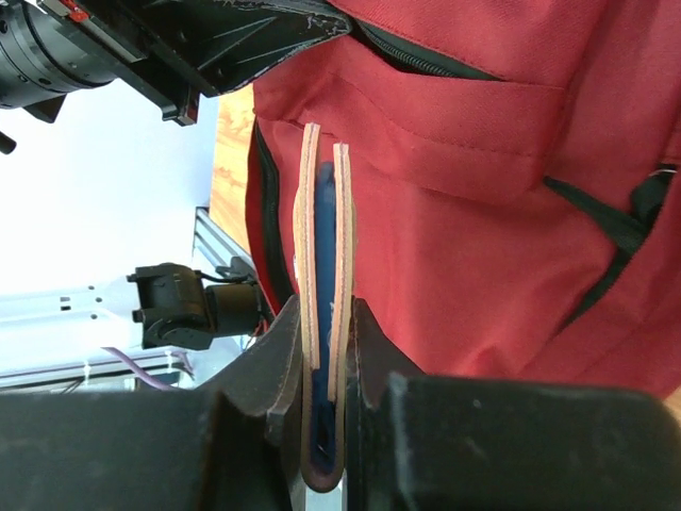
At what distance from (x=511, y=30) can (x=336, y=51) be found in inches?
4.32

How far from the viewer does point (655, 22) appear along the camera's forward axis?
0.491 feet

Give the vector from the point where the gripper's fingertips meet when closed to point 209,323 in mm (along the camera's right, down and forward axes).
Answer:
(-130, 55, 337)

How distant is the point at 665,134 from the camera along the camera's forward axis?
0.510 feet

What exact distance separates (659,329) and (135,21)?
24.0 centimetres

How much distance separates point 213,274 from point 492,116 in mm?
619

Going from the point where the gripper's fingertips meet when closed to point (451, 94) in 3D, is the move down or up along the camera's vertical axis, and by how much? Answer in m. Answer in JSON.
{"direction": "up", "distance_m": 0.080}

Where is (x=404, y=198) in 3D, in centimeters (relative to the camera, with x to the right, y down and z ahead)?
(3.1, -2.8, 22.2)

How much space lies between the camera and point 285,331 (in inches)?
4.37

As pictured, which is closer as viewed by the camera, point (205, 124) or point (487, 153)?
point (487, 153)

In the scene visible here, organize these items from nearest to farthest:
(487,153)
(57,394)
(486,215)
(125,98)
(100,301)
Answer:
(57,394)
(487,153)
(486,215)
(100,301)
(125,98)

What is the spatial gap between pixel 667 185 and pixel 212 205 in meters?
0.656

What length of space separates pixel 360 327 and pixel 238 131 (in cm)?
56.5

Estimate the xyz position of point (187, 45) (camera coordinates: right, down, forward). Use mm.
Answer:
(-75, -103, 219)

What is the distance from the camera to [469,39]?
0.174 metres

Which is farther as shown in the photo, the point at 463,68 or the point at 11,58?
the point at 11,58

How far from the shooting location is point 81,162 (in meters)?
0.661

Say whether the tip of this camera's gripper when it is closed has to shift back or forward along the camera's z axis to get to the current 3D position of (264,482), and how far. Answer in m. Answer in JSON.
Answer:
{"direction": "back", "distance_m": 0.090}

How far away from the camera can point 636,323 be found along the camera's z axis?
0.168 meters

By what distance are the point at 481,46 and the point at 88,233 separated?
27.67 inches

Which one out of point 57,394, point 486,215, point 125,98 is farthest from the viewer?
point 125,98

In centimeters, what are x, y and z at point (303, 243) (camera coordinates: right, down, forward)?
(-0.9, -0.3, 10.8)

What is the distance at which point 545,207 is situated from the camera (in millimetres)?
188

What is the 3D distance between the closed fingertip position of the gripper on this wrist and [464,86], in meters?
0.104

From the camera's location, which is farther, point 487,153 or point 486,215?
point 486,215

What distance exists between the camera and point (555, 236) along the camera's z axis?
188 mm

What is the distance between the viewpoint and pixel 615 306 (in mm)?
174
